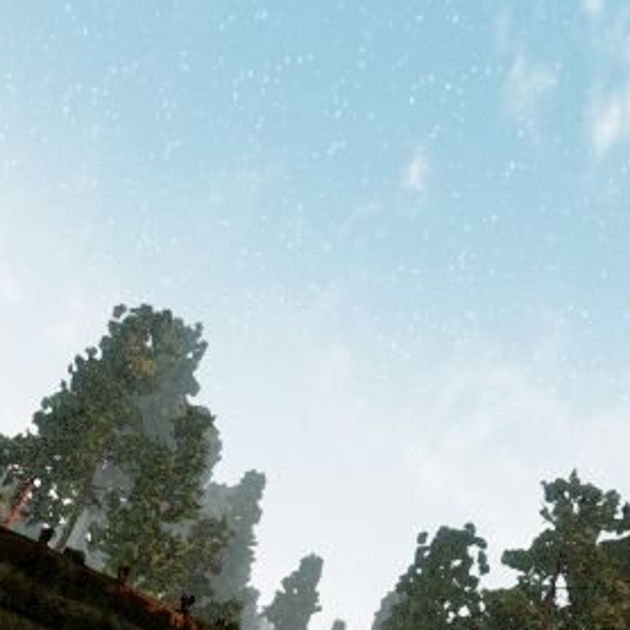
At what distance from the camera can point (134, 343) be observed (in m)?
77.6

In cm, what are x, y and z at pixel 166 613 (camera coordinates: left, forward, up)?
(330, 1506, -669)

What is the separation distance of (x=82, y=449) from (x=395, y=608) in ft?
107

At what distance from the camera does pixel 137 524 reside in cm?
6466

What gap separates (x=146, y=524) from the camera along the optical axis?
205ft

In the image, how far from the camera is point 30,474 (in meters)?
63.9

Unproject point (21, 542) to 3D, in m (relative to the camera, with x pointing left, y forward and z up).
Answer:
(6.28, 14.09, -4.89)

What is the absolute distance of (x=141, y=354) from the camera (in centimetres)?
7730

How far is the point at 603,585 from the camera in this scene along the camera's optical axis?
64.7 meters

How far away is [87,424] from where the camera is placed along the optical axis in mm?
64472

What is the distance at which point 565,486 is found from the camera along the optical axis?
2704 inches

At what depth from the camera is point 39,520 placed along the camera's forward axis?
6239 centimetres

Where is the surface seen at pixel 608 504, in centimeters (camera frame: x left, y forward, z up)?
(-2415, 6719, -1699)

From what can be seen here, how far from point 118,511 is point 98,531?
4560 millimetres
